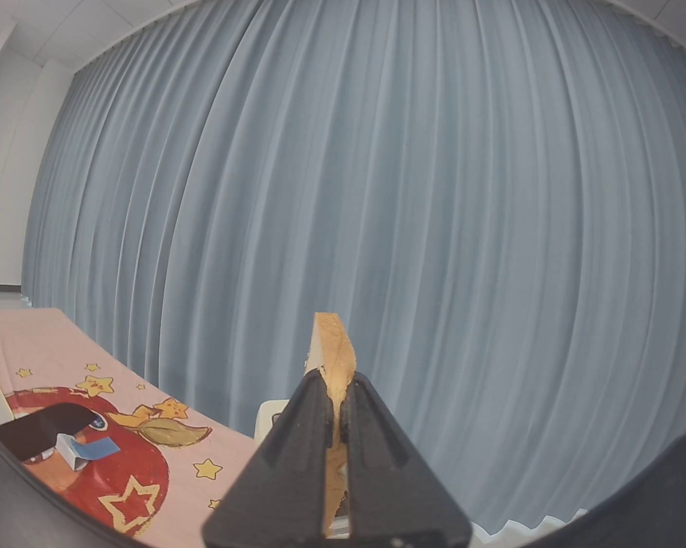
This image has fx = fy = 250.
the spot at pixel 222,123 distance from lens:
95cm
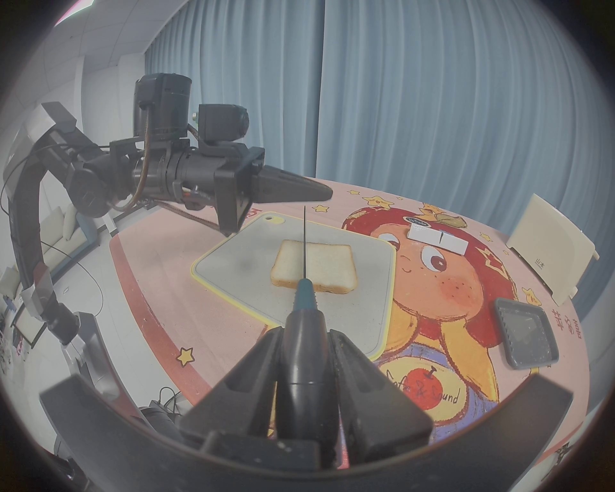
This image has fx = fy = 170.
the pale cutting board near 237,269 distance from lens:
20cm
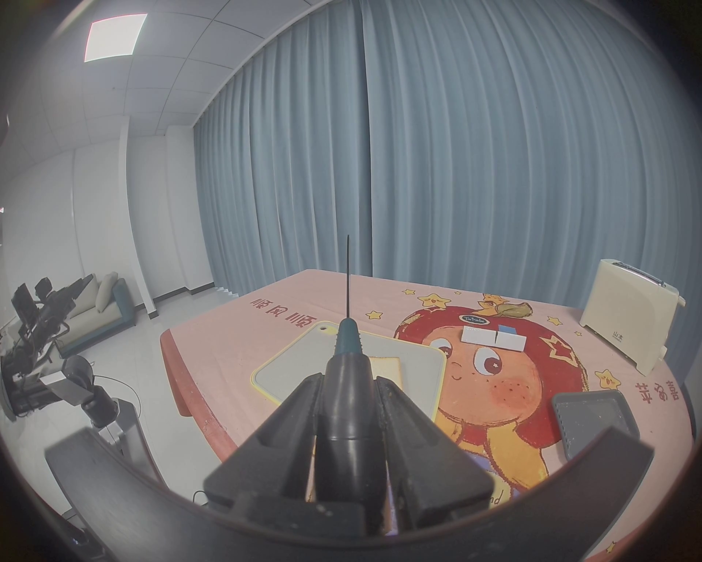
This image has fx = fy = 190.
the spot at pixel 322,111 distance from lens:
98cm
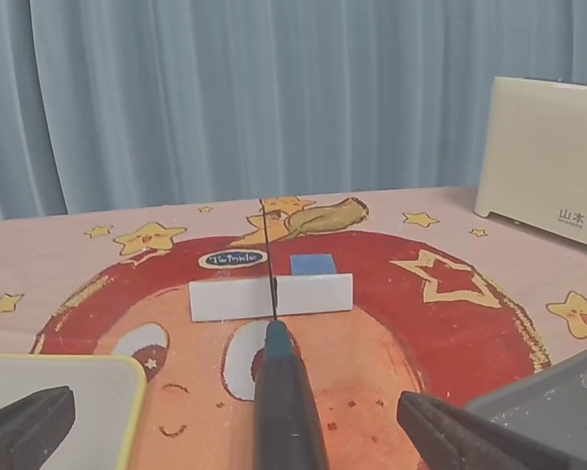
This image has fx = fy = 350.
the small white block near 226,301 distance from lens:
23cm
